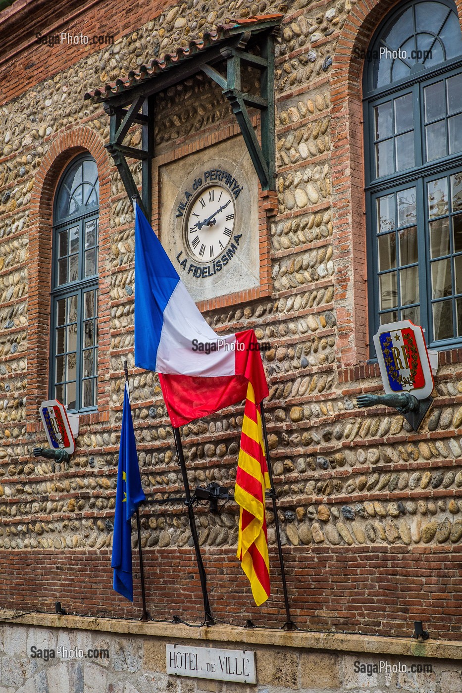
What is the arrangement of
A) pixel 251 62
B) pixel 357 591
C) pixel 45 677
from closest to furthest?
1. pixel 357 591
2. pixel 251 62
3. pixel 45 677

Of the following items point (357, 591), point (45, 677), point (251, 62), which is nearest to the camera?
point (357, 591)

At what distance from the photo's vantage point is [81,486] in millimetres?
10305

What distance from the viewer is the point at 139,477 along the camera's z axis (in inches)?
364

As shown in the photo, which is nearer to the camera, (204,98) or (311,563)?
(311,563)

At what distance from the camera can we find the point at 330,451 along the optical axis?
25.1 feet

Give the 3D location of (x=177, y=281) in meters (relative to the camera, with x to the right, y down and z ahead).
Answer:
(-0.51, -0.62, 8.50)

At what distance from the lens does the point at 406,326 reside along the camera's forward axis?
6.84 metres

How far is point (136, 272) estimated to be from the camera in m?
8.60

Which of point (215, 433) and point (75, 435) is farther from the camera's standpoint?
point (75, 435)

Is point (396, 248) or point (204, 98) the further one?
point (204, 98)

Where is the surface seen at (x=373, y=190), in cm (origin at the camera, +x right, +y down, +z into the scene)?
(127, -139, 792)

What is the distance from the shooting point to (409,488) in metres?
6.98

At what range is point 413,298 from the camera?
749 cm

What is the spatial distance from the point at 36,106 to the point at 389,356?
720 centimetres

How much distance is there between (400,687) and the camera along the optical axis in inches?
263

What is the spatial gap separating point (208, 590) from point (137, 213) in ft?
12.3

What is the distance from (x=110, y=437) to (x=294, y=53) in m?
4.60

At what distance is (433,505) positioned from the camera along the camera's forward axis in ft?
22.3

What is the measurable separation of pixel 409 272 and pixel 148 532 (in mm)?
3985

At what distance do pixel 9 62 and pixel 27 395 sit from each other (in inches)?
194

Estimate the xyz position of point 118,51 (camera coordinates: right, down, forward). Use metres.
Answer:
(-1.36, -3.57, 10.75)

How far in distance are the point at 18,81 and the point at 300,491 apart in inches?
304
